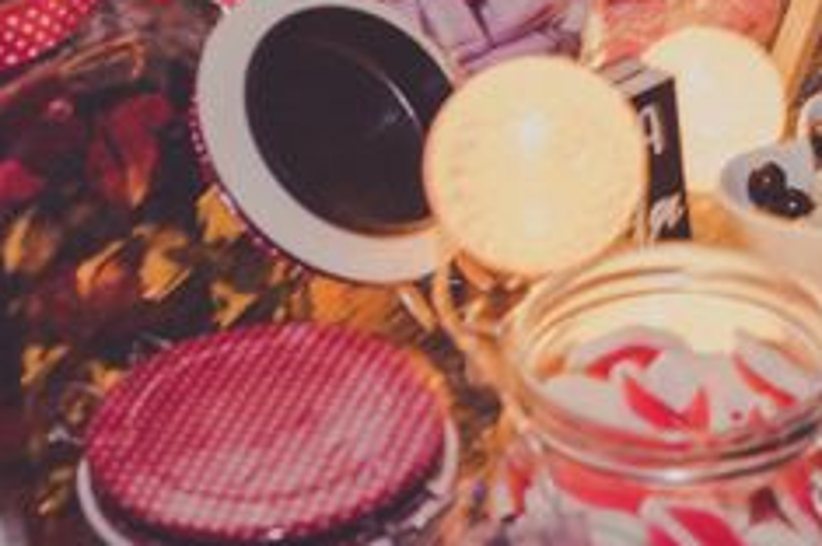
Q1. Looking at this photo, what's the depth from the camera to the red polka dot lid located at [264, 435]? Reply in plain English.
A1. The image puts the red polka dot lid located at [264, 435] at a depth of 70.4 centimetres.

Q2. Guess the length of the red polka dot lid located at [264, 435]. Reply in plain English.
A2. Measured along its longest side, the red polka dot lid located at [264, 435] is about 9.1 centimetres.

